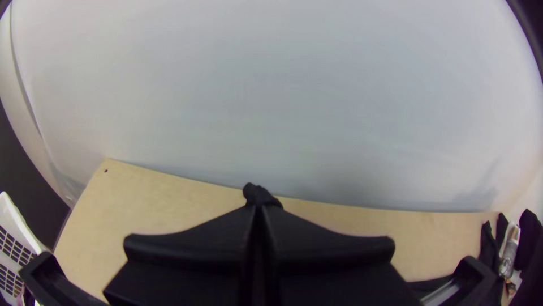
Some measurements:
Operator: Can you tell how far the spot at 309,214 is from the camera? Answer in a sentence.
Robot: In camera coordinates, the spot at 309,214 has a depth of 24.7 centimeters.
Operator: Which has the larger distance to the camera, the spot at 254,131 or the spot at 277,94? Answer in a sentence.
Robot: Looking at the spot at 254,131 and the spot at 277,94, the one further back is the spot at 254,131.
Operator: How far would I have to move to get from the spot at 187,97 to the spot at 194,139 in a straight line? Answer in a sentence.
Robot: Going straight from the spot at 187,97 to the spot at 194,139 covers 5.9 centimeters.
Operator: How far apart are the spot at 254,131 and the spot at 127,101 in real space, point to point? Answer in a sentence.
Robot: The 3D distance between the spot at 254,131 and the spot at 127,101 comes to 16.8 centimeters.
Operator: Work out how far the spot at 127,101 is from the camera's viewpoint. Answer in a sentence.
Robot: The distance between the camera and the spot at 127,101 comes out to 20.1 centimeters.
